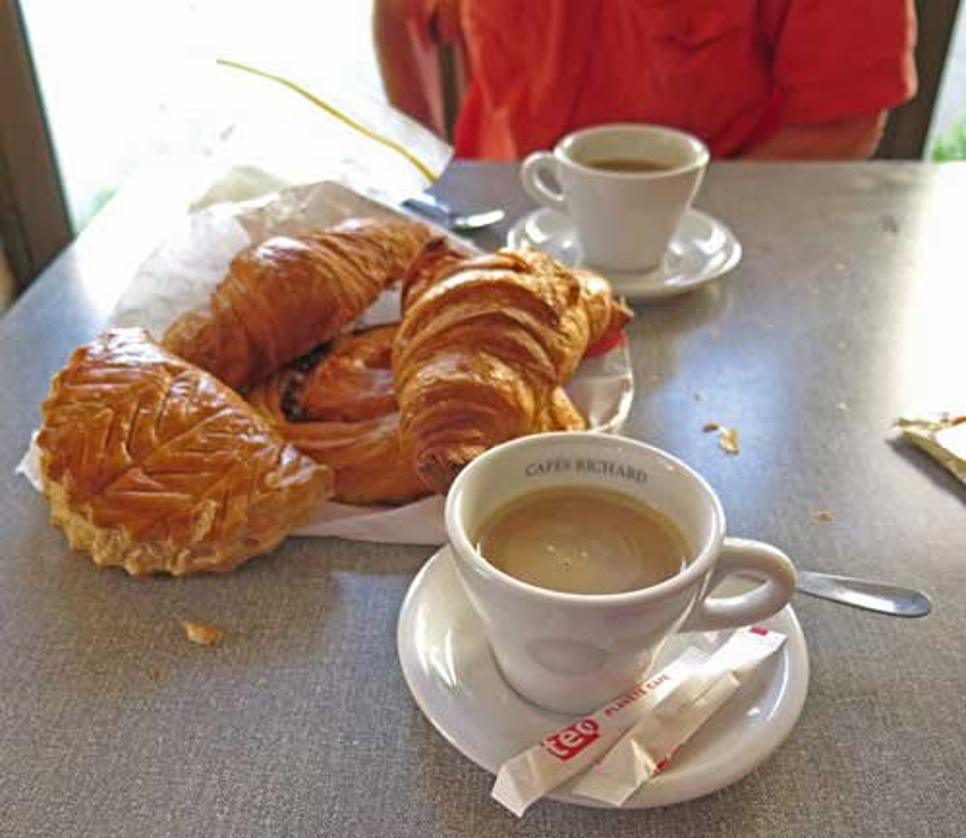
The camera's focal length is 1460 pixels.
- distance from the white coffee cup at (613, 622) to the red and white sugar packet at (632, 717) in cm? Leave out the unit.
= 5.0
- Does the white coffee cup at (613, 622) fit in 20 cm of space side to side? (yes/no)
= yes
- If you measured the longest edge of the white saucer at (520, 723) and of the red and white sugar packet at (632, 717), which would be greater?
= white saucer
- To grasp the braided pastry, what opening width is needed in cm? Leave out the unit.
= 11.5
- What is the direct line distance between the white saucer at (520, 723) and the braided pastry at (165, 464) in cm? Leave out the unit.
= 18.5
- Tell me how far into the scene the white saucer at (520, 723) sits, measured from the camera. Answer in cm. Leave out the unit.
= 51.5
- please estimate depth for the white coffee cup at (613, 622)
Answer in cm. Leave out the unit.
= 48.2
